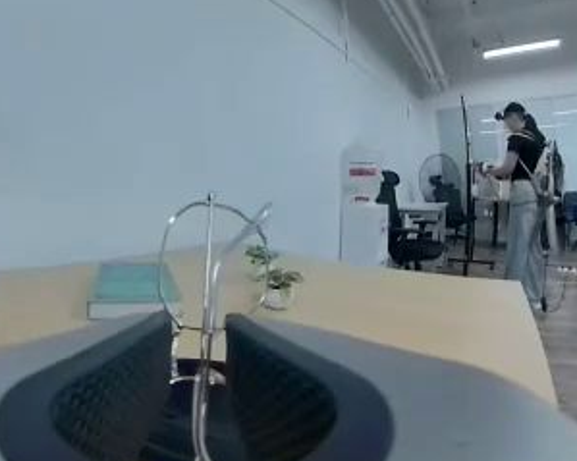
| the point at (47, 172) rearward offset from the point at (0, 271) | 0.12 m. |
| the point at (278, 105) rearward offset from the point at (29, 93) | 1.06 m. |
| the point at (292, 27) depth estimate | 1.72 m. |
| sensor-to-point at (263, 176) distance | 1.53 m. |
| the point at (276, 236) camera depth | 1.68 m. |
